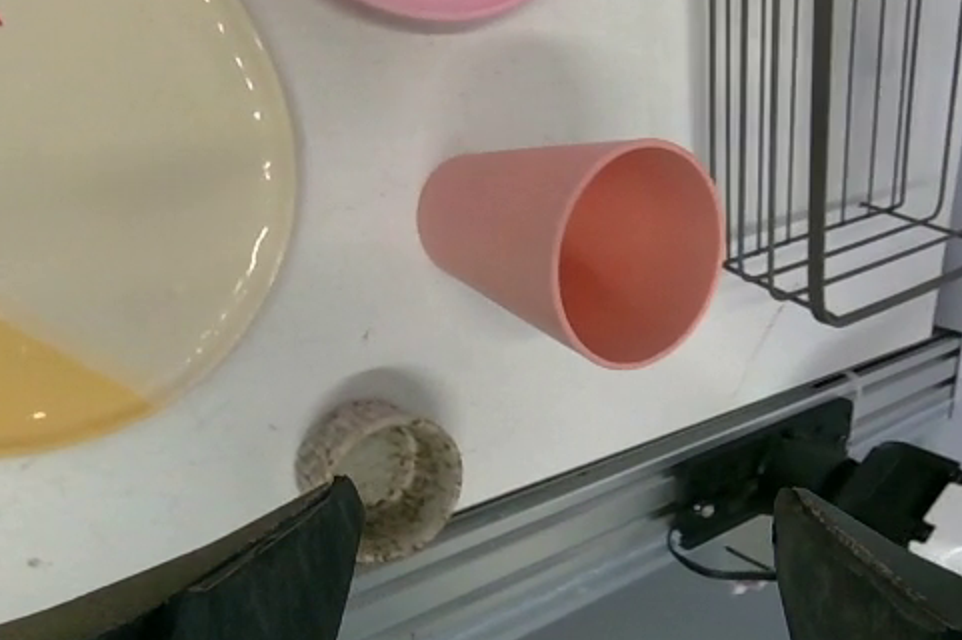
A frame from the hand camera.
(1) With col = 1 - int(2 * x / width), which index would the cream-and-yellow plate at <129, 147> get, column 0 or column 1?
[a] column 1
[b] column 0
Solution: a
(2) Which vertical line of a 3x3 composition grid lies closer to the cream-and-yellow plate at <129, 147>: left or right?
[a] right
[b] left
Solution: b
